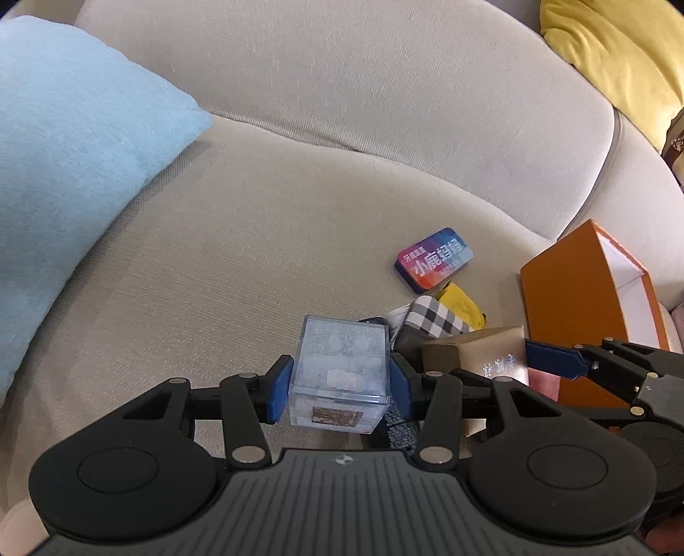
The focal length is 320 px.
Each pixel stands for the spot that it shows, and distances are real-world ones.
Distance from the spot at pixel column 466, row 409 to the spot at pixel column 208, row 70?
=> about 0.462 meters
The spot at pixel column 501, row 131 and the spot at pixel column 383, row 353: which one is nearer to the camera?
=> the spot at pixel column 383, row 353
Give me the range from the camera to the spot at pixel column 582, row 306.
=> about 0.255 meters
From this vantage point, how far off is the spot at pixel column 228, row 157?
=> about 0.305 meters
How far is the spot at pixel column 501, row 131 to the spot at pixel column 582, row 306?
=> about 0.276 meters
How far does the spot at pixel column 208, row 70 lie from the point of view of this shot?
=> about 0.324 meters
